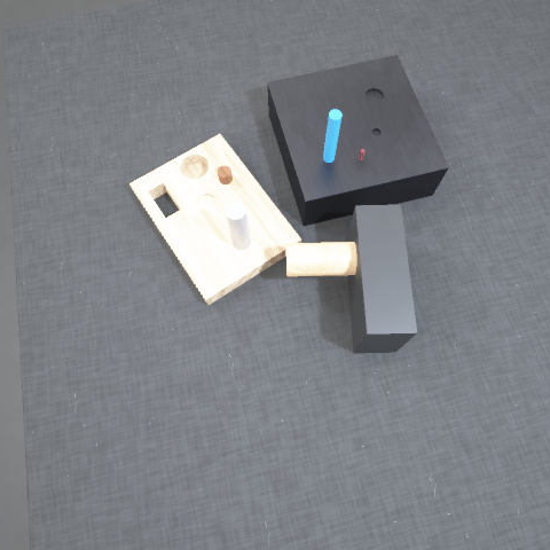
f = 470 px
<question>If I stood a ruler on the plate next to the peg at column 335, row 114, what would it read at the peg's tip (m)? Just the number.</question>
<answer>0.065</answer>
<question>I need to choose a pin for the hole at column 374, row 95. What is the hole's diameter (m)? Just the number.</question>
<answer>0.020</answer>
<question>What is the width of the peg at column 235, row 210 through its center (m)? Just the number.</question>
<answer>0.019</answer>
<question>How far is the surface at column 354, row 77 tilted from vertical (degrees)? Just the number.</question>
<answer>90</answer>
